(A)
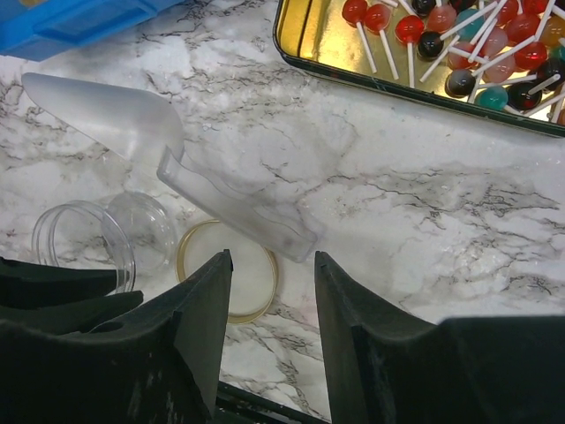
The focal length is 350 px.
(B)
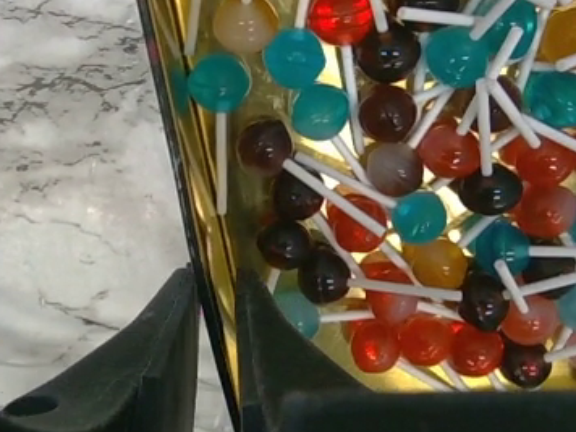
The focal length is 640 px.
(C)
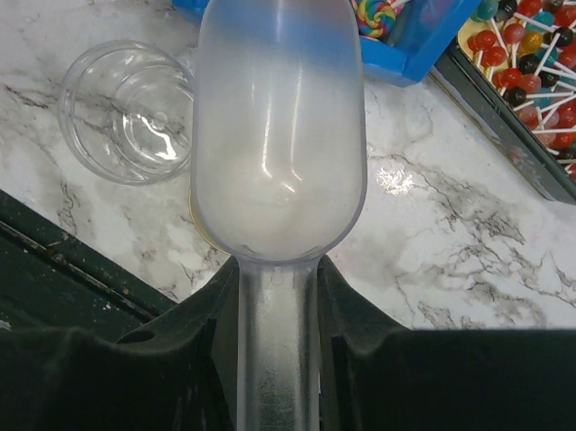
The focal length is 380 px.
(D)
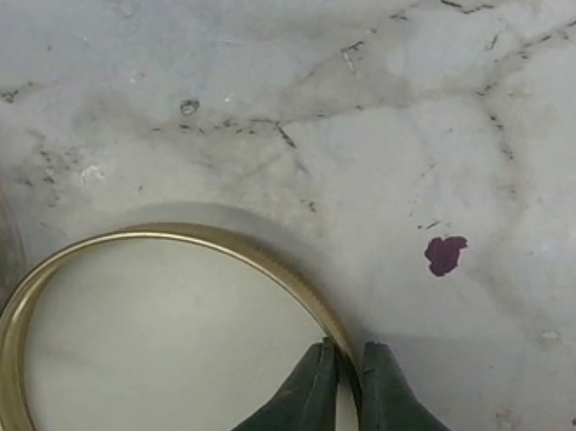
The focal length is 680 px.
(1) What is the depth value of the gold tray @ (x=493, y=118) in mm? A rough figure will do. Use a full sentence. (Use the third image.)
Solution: Looking through the camera, the gold tray @ (x=493, y=118) is about 257 mm away.
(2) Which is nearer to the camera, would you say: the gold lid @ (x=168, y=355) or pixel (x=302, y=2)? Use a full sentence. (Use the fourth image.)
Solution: Of the two, the gold lid @ (x=168, y=355) and pixel (x=302, y=2), the one nearest the camera is pixel (x=302, y=2).
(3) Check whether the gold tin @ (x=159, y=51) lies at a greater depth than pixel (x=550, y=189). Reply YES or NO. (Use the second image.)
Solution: NO
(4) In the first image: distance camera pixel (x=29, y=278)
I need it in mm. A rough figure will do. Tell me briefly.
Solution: The distance between the lens and pixel (x=29, y=278) is 181 mm.
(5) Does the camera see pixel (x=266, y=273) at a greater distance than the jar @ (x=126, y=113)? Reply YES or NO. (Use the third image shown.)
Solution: NO
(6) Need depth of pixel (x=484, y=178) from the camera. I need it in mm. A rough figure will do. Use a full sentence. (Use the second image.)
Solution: Seen from the camera, pixel (x=484, y=178) lies at a depth of 160 mm.
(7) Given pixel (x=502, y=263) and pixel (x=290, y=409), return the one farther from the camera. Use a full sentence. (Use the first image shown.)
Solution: Of pixel (x=502, y=263) and pixel (x=290, y=409), the more distant from the viewpoint is pixel (x=290, y=409).
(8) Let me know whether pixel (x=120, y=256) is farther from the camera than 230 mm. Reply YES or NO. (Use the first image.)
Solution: YES
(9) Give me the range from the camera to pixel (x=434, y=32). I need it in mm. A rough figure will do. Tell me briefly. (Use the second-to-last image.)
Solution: The distance from the camera to pixel (x=434, y=32) is 197 mm.
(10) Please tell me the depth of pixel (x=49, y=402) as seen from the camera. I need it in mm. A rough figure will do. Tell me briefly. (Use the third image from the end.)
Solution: The camera's distance to pixel (x=49, y=402) comes out to 73 mm.
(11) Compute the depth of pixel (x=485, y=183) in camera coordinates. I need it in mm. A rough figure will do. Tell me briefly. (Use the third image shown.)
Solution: The picture puts pixel (x=485, y=183) at a depth of 298 mm.
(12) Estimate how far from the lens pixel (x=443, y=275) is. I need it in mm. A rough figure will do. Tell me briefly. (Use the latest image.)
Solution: Pixel (x=443, y=275) lies at roughly 141 mm from the camera.
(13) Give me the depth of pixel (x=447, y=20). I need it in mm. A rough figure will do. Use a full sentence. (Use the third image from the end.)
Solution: The estimated depth of pixel (x=447, y=20) from the camera is 142 mm.
